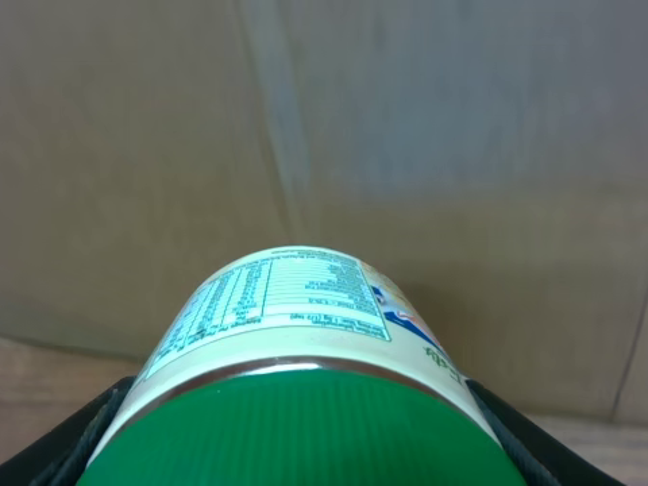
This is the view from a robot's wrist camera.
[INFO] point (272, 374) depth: 6 centimetres
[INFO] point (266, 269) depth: 10 centimetres
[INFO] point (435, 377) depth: 7 centimetres
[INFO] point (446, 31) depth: 14 centimetres
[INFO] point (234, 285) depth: 9 centimetres
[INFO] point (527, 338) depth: 20 centimetres
